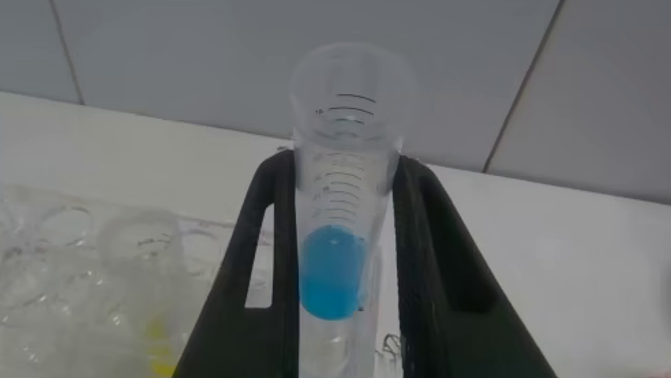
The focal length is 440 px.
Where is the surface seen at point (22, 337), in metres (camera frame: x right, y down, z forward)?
(-0.184, 0.088, 0.246)

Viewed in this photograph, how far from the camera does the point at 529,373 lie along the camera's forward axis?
0.234ft

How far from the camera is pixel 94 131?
1.285 ft

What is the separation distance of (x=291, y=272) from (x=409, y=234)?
0.097 feet

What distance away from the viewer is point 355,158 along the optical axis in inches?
4.37

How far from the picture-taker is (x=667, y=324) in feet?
1.05

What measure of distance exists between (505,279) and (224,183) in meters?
0.23

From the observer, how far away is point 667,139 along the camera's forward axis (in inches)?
14.79

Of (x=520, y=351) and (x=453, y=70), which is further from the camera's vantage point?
(x=453, y=70)

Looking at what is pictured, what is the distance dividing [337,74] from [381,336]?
0.21 meters

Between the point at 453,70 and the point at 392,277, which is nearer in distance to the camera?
the point at 392,277

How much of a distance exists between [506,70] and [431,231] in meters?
0.29

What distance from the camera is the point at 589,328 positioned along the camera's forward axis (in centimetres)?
30.8

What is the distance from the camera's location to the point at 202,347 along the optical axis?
0.241 ft

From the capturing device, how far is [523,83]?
359 mm

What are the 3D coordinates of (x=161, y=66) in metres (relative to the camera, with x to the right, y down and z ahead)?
(-0.154, -0.109, 0.383)

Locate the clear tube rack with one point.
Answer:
(37,281)

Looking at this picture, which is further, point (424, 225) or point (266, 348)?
point (424, 225)
